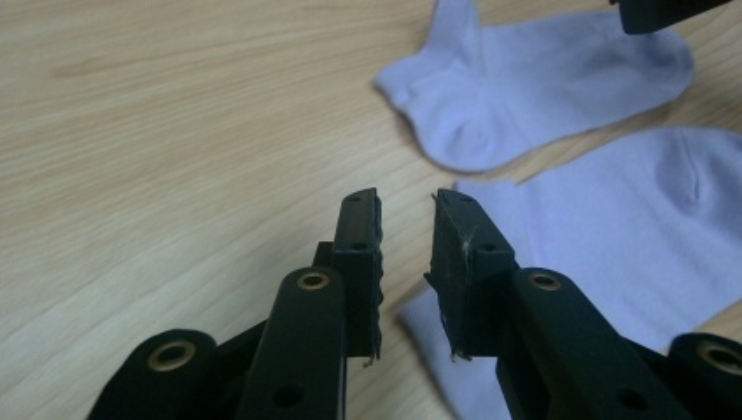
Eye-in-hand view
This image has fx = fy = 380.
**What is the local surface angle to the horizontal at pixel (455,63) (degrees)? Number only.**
31

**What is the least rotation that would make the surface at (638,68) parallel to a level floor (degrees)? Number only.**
9

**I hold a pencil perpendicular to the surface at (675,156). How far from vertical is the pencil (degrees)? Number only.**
46

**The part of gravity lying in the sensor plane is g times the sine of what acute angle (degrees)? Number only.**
30

